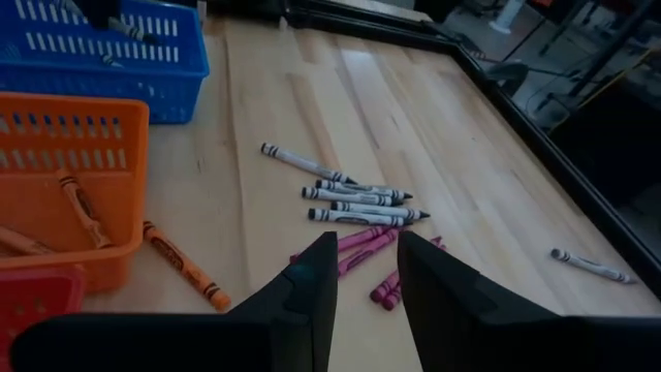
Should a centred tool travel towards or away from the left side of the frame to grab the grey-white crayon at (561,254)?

Away from

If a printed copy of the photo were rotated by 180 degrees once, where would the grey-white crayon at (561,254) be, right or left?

Left

